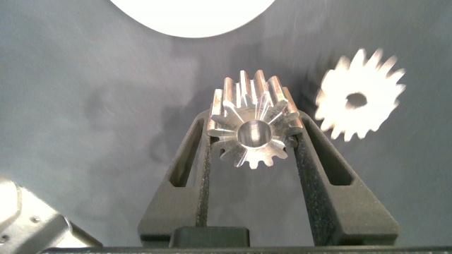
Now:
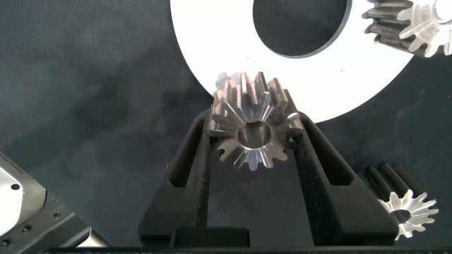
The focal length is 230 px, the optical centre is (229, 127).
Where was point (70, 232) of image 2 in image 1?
[50, 236]
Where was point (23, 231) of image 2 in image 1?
[1, 242]
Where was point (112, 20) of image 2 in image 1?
out of view
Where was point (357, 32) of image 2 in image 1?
out of view
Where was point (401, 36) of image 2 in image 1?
out of view
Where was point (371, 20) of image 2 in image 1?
out of view
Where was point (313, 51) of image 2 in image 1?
out of view
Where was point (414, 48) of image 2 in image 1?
out of view
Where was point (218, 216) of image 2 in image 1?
hidden
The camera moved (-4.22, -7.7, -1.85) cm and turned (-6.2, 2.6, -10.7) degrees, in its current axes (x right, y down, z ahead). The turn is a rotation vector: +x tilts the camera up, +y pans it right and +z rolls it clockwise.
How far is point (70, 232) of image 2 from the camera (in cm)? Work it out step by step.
Same point in image 1: (50, 236)
Lens distortion: small
With the camera's turn undone = (50, 236) rotated by (6.2, -2.6, 10.7) degrees = (25, 175)
Disparity in y = 175 − 232 = -57 px
Pixels from centre = 175 − 127 = 48 px
Depth = (focal length × move down − pixels from centre × move ahead) / disparity = (230 × (-7.7) − 48 × (-1.85)) / (-57) = (-1771 − (-88.8)) / (-57) = -1682.2 / (-57) = 29.5 cm
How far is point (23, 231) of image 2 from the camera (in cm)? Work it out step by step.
Same point in image 1: (1, 242)
Lens distortion: small
With the camera's turn undone = (1, 242) rotated by (6.2, -2.6, 10.7) degrees = (-27, 172)
Disparity in y = 172 − 231 = -59 px
Pixels from centre = 172 − 127 = 45 px
Depth = (focal length × move down − pixels from centre × move ahead) / disparity = (230 × (-7.7) − 45 × (-1.85)) / (-59) = (-1771 − (-83.25)) / (-59) = -1687.75 / (-59) = 28.6 cm
